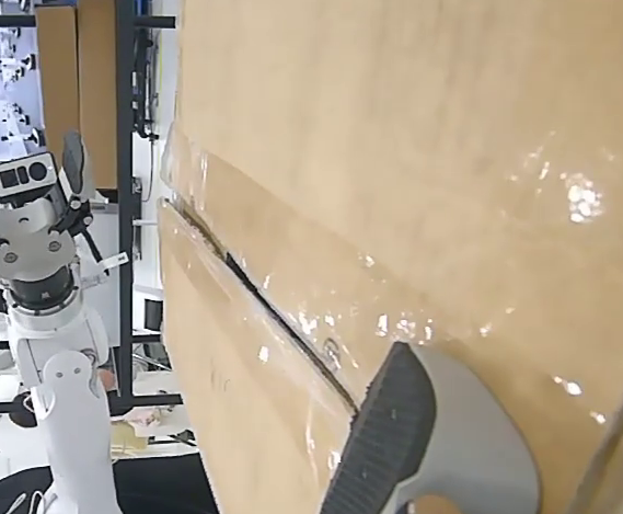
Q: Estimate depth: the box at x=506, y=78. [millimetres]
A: Approx. 89 mm
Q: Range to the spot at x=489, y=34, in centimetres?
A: Approx. 9.2 cm
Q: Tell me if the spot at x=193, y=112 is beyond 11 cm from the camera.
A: Yep
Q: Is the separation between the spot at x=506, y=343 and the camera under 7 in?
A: Yep
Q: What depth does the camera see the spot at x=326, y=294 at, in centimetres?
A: Approx. 14.9 cm
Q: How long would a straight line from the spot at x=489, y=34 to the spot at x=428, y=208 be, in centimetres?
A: Approx. 3.0 cm
